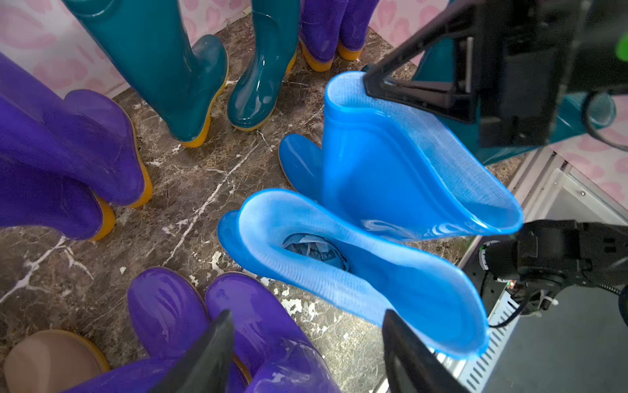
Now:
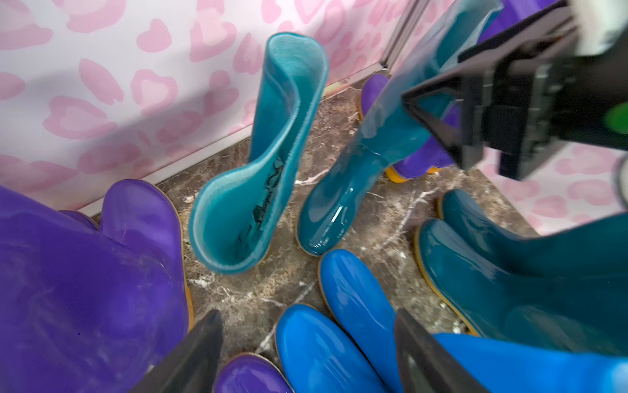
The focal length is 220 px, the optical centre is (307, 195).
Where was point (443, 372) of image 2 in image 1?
on the gripper
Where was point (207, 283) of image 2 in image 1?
[160, 163]
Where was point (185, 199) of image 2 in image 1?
[134, 107]
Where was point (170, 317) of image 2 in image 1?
[121, 164]
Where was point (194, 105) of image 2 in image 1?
hidden
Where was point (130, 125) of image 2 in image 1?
[67, 38]
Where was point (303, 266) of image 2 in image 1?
[238, 143]
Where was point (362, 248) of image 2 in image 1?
[289, 125]
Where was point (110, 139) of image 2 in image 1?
[54, 52]
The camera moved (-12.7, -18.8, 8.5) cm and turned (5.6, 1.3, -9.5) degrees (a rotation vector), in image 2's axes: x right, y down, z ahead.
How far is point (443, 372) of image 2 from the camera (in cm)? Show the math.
Match in image 1: it moves with the camera, so can't triangulate
Estimated depth: about 6.2 cm
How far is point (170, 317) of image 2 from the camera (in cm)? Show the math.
Match in image 1: (121, 164)
Lens distortion: small, but non-square pixels can throw off triangulation
Estimated depth: about 24.8 cm
